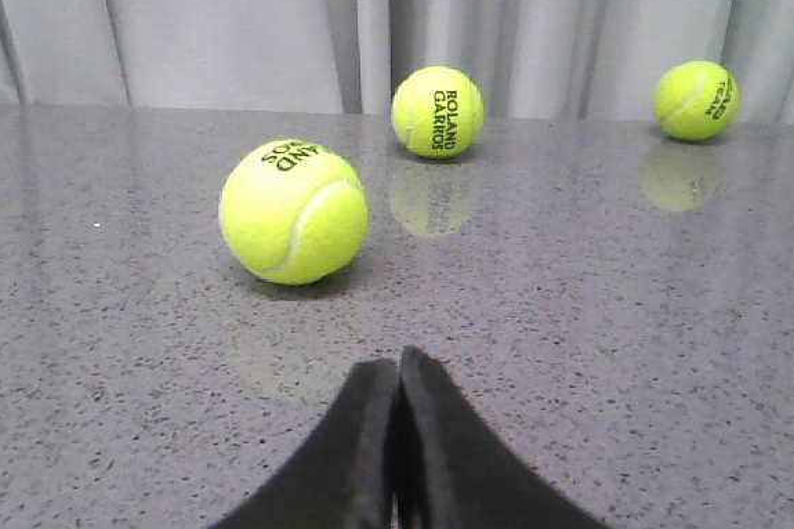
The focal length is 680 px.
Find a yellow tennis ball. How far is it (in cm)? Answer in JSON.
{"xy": [696, 94], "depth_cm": 54.4}
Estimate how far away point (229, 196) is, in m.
0.30
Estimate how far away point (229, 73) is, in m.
0.63
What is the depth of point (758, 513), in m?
0.21
